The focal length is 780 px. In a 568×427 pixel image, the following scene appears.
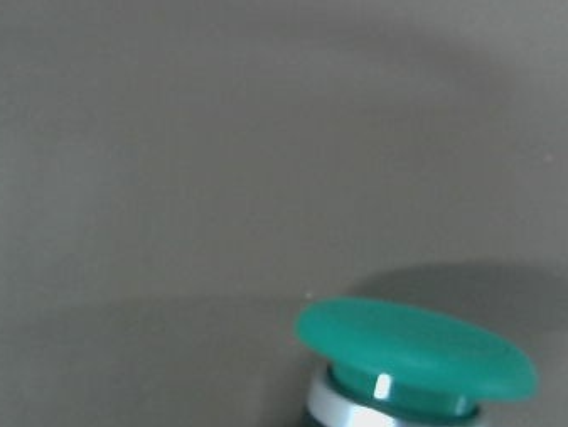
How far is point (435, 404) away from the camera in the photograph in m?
0.12

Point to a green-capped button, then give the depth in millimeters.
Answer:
(412, 351), 121 millimeters

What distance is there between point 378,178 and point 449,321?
0.100 ft

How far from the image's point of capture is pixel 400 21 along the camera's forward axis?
147 mm

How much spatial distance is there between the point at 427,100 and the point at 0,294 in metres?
0.09

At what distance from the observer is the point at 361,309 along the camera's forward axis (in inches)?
5.24

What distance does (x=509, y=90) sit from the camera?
0.15 metres

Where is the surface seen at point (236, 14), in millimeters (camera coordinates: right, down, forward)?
(-9, -36, 143)

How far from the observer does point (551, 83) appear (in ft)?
0.49

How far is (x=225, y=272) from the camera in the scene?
14.4cm

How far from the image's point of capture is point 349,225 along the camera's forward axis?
0.15 m

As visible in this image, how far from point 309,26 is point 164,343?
64mm

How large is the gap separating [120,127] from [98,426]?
0.06 m

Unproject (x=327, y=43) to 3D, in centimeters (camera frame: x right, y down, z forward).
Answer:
(0.8, -3.1, 14.5)

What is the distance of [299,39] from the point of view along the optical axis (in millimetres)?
144
